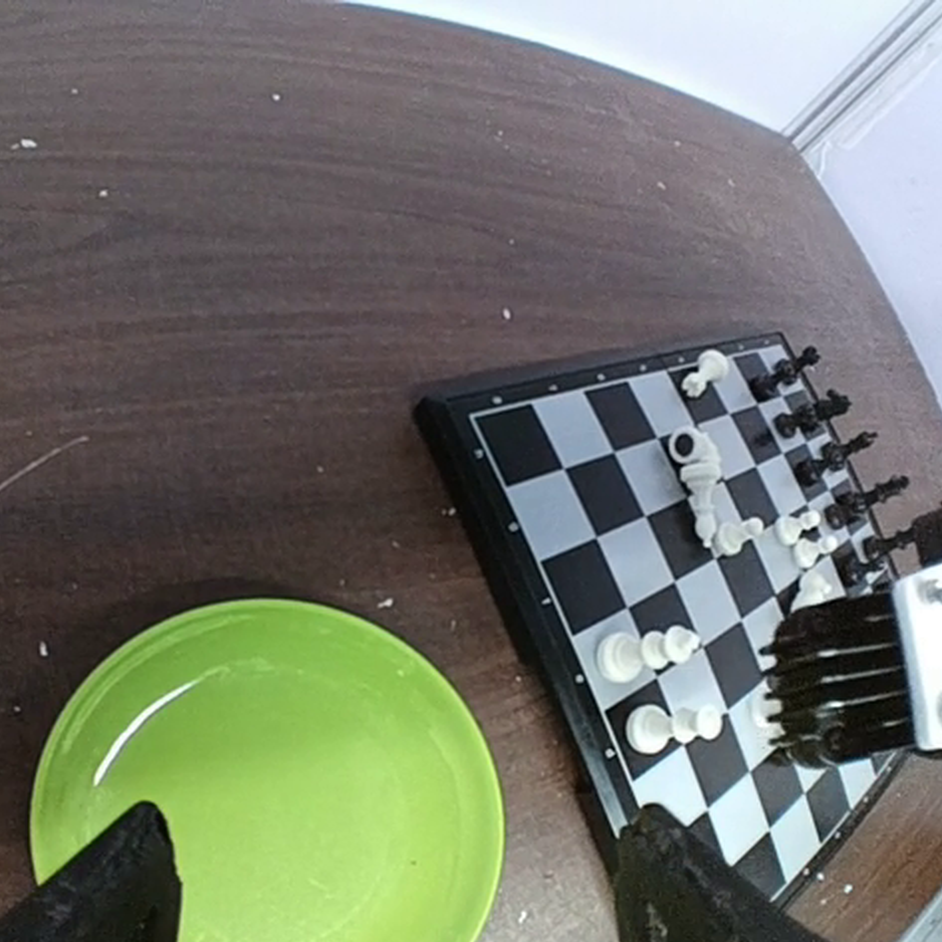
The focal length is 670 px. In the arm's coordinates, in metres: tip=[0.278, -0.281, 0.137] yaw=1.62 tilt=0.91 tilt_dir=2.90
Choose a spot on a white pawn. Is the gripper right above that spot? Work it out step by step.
White pawn: pixel (713, 367)
Spot straight below the gripper: (267, 811)
Offset right in the picture ≈ 0.208 m
Offset up in the picture ≈ 0.204 m
Picture right, in the arm's axes = (cos(yaw), sin(yaw)) = (cos(1.62), sin(1.62)) = (-0.049, 0.999)
Picture up, in the arm's axes = (-sin(yaw), cos(yaw)) = (-0.999, -0.049)
Move = offset right · picture right + offset up · picture up = 0.208 · (-0.049, 0.999) + 0.204 · (-0.999, -0.049) = (-0.214, 0.198) m
Target = tip + move = (0.278, -0.281) + (-0.214, 0.198) = (0.064, -0.083) m
Distance to move = √((-0.214)² + 0.198²) = 0.292 m
Lined up (within 0.02 m)? 0.292 ≥ 0.02, so no
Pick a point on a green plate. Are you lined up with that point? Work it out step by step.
Green plate: pixel (319, 775)
Spot straight below the gripper: (267, 811)
Offset right in the picture ≈ 0.018 m
Offset up in the picture ≈ 0.012 m
Picture right, in the arm's axes = (cos(yaw), sin(yaw)) = (cos(1.62), sin(1.62)) = (-0.049, 0.999)
Picture up, in the arm's axes = (-sin(yaw), cos(yaw)) = (-0.999, -0.049)
Move = offset right · picture right + offset up · picture up = 0.018 · (-0.049, 0.999) + 0.012 · (-0.999, -0.049) = (-0.013, 0.017) m
Target = tip + move = (0.278, -0.281) + (-0.013, 0.017) = (0.265, -0.264) m
Distance to move = √((-0.013)² + 0.017²) = 0.021 m
Lined up (within 0.02 m)? 0.021 ≥ 0.02, so no
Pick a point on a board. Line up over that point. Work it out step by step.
Board: pixel (562, 478)
Spot straight below the gripper: (267, 811)
Offset right in the picture ≈ 0.111 m
Offset up in the picture ≈ 0.130 m
Picture right, in the arm's axes = (cos(yaw), sin(yaw)) = (cos(1.62), sin(1.62)) = (-0.049, 0.999)
Picture up, in the arm's axes = (-sin(yaw), cos(yaw)) = (-0.999, -0.049)
Move = offset right · picture right + offset up · picture up = 0.111 · (-0.049, 0.999) + 0.130 · (-0.999, -0.049) = (-0.135, 0.105) m
Target = tip + move = (0.278, -0.281) + (-0.135, 0.105) = (0.143, -0.176) m
Distance to move = √((-0.135)² + 0.105²) = 0.171 m
Lined up before moving (within 0.02 m)? 0.171 ≥ 0.02, so no
